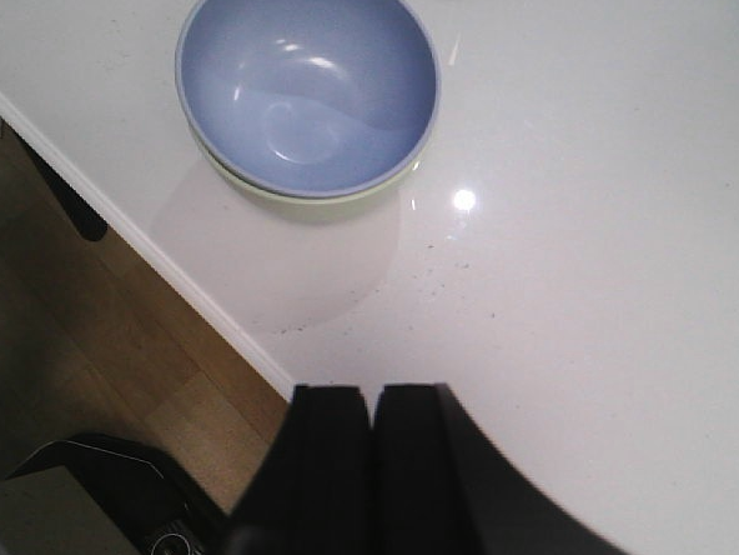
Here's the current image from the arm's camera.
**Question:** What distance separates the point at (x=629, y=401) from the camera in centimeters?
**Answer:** 33.1cm

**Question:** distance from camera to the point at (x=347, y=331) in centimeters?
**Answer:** 33.5cm

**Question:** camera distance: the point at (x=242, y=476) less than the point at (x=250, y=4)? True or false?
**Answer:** false

